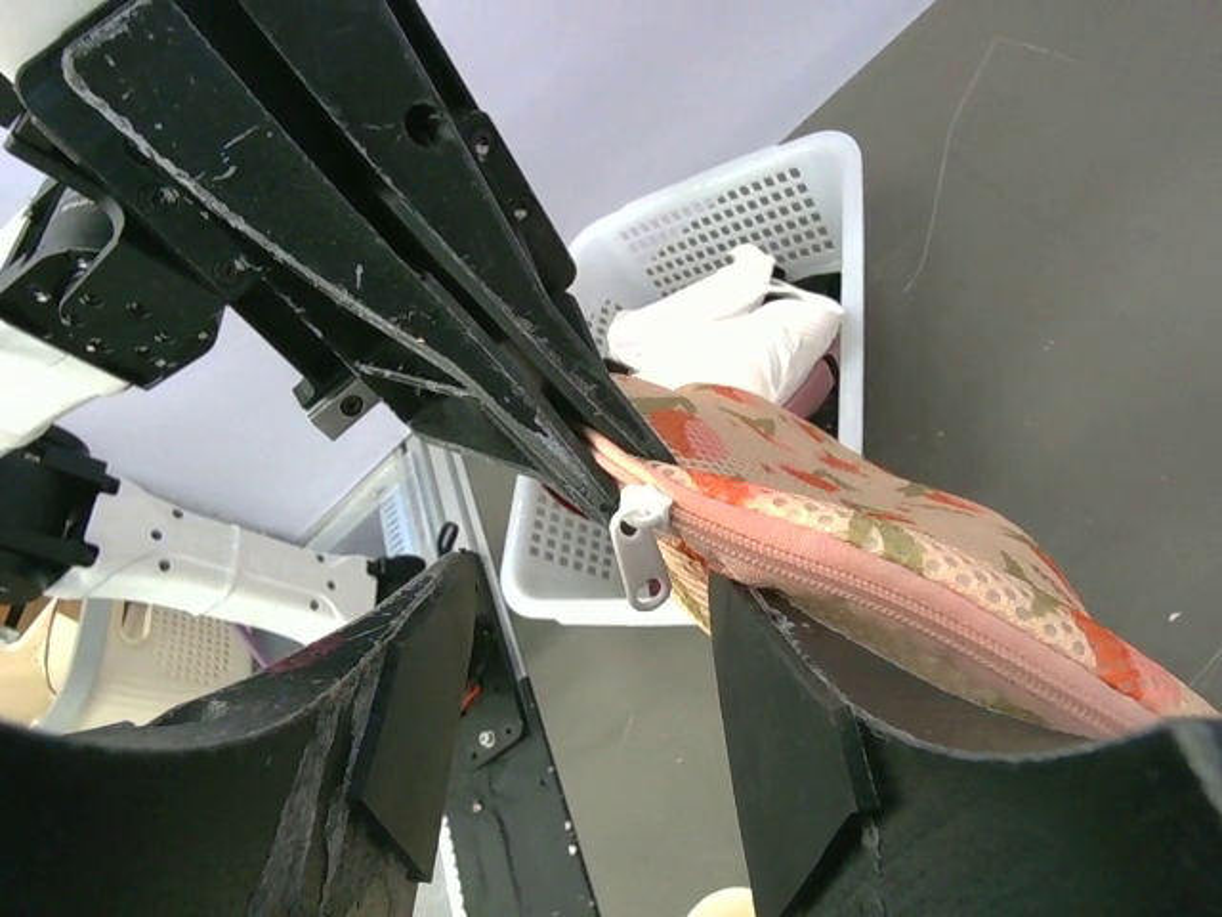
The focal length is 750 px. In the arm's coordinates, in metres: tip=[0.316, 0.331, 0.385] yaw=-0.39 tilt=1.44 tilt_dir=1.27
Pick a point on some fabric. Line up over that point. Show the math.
Fabric: at (1003, 602)
Going straight down, the gripper lands at: (975, 782)
Error right in the picture ~ 0.069 m
Error up in the picture ~ -0.018 m, after correcting for the viewing angle (in raw pixels, the point is above the landing spot)
Picture right, in the arm's axes = (cos(yaw), sin(yaw)) = (cos(-0.39), sin(-0.39)) = (0.925, -0.380)
Picture up, in the arm's axes = (-sin(yaw), cos(yaw)) = (0.380, 0.925)
Move = error right * picture right + error up * picture up = 0.069 * (0.925, -0.380) + (-0.018) * (0.380, 0.925) = (0.057, -0.043) m
Goal = tip + move = (0.316, 0.331) + (0.057, -0.043) = (0.373, 0.288) m
Distance to move = sqrt(0.057**2 + (-0.043)**2) = 0.071 m
Lined up before moving (within 0.02 m)? 0.071 >= 0.02, so no
